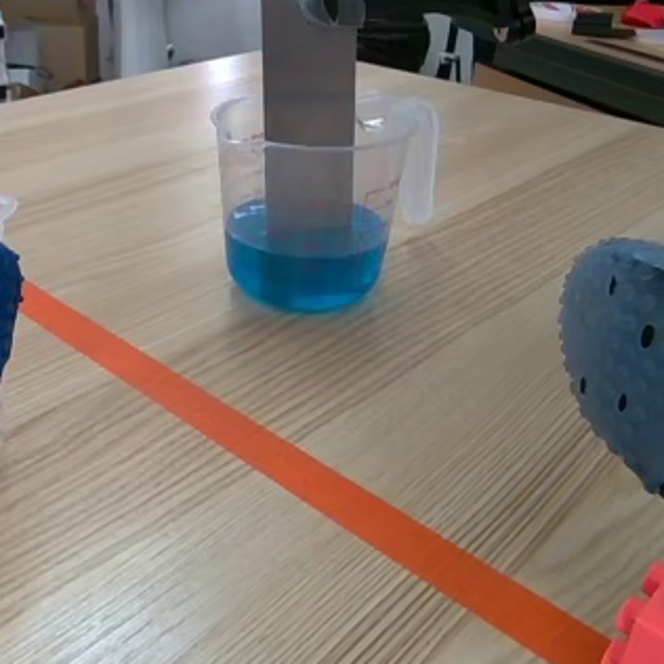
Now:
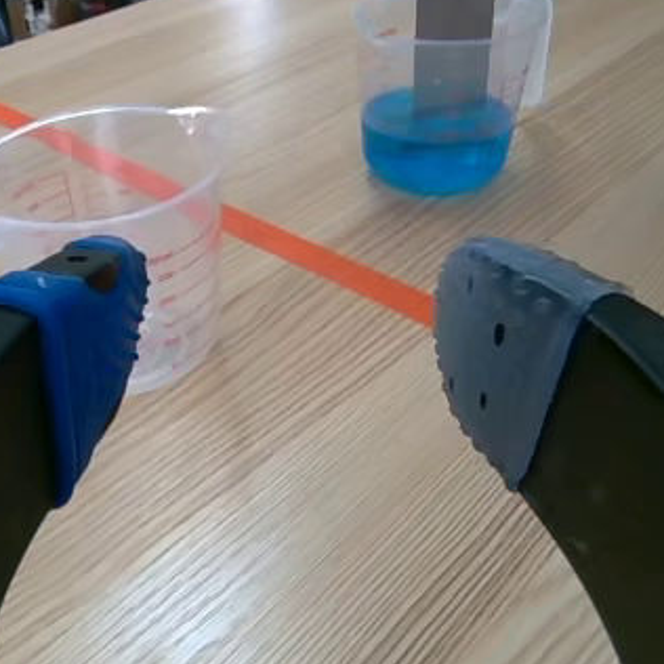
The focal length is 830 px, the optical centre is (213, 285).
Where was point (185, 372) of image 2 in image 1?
out of view
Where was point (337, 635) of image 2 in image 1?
out of view
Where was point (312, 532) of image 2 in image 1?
out of view
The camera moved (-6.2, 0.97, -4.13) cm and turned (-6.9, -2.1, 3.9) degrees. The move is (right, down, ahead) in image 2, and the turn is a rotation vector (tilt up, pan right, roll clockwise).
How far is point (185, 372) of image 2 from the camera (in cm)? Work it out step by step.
Match in image 1: out of view, so can't triangulate
Estimated depth: about 32.6 cm
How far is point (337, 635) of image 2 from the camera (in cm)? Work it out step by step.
Match in image 1: out of view, so can't triangulate
Estimated depth: about 23.1 cm
